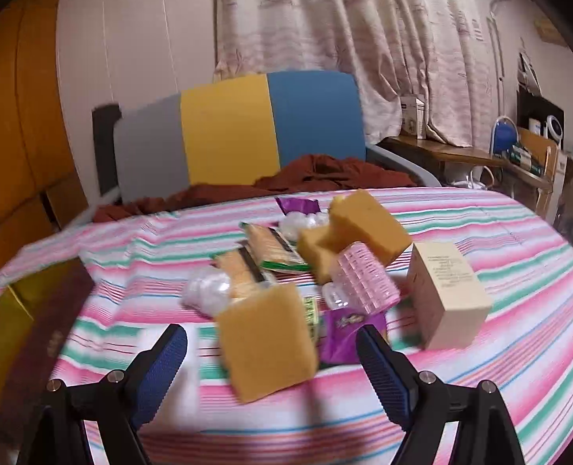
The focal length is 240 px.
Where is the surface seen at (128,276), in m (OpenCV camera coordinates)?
(-0.222, 0.057, 0.285)

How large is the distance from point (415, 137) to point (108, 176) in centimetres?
156.3

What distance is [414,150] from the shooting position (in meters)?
0.89

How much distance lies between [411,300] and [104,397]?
0.25m

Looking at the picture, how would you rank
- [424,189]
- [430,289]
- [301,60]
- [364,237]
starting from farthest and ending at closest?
[301,60] > [424,189] > [364,237] > [430,289]

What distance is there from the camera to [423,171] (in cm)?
64.6

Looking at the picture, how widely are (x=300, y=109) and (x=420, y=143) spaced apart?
54.3cm

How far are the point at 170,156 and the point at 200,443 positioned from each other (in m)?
1.02

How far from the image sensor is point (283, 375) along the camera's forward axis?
136 mm

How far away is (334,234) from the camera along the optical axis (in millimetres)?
247

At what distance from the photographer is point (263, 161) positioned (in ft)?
3.09

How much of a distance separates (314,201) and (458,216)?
0.28 meters

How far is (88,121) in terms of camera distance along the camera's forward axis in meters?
0.97

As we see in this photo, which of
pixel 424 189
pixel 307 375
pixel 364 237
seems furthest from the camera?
pixel 424 189

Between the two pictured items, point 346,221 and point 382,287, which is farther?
point 346,221

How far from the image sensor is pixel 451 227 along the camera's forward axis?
33.7 centimetres

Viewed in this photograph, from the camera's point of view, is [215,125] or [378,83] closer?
[215,125]

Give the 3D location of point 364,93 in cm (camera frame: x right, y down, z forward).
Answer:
(39.0, -69.3, 101.3)

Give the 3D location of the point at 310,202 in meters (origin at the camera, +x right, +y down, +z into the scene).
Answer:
(0.033, -0.042, 0.340)

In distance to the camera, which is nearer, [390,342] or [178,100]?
[390,342]

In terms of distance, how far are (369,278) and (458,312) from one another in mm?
84

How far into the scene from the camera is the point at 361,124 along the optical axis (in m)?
0.94

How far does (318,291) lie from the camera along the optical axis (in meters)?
0.24
